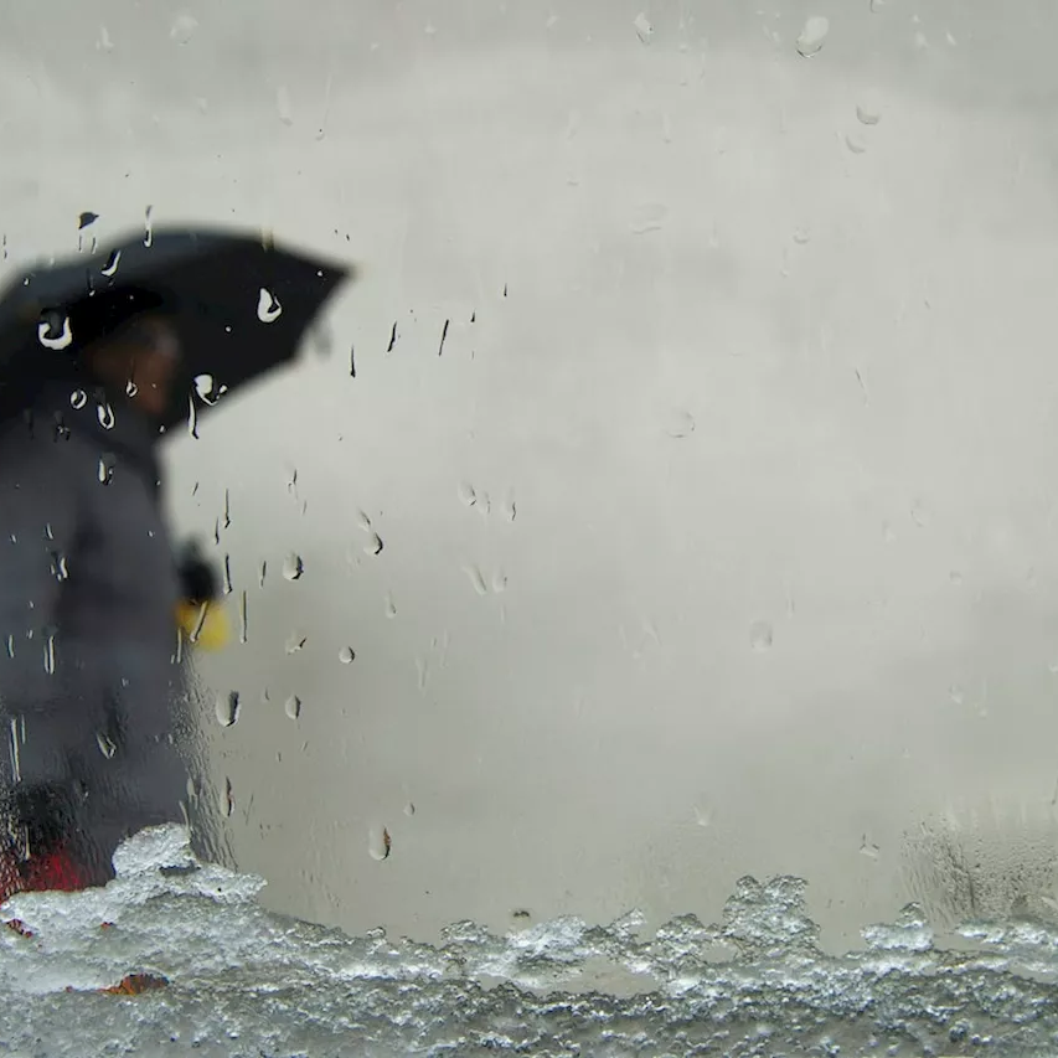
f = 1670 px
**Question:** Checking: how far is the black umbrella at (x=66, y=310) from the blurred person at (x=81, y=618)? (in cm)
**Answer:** 58 cm.

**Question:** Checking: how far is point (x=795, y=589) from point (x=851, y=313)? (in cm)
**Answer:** 55 cm.

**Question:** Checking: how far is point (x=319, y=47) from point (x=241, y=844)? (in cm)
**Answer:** 153 cm.

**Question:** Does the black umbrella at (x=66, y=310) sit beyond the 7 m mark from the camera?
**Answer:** No.

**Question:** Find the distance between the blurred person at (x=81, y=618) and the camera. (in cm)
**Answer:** 312 cm.

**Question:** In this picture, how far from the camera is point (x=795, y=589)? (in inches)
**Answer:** 128 in.

